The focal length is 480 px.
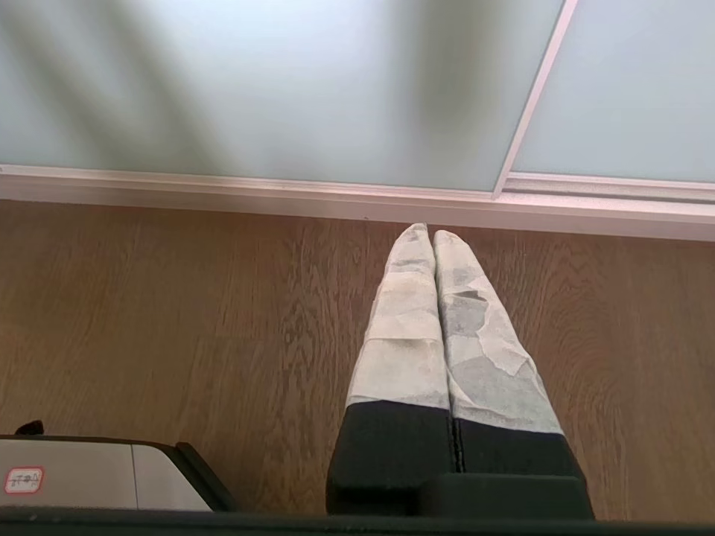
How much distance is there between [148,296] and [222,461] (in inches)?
11.51

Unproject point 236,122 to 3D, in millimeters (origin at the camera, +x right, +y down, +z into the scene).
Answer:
(-164, -199, 664)

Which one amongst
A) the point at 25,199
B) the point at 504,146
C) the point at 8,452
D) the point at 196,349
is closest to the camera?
the point at 8,452

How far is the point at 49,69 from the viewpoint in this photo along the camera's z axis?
1.990 feet

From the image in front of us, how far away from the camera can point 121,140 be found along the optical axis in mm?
728

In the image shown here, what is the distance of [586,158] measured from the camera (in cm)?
64.8

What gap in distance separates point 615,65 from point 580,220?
0.327 m

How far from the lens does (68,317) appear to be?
791 millimetres

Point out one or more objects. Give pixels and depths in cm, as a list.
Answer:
- door [278,89]: 59.9 cm

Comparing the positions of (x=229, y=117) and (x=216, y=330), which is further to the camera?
(x=216, y=330)

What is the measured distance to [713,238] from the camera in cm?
79.0

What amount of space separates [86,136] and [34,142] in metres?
0.100

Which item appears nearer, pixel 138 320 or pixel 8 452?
pixel 8 452

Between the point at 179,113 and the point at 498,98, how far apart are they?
1.370 feet

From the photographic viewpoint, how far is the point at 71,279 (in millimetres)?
816

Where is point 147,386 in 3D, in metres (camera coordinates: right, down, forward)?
(-0.316, 0.180, 0.743)

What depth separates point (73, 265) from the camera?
2.709 feet

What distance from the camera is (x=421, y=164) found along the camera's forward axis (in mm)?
705
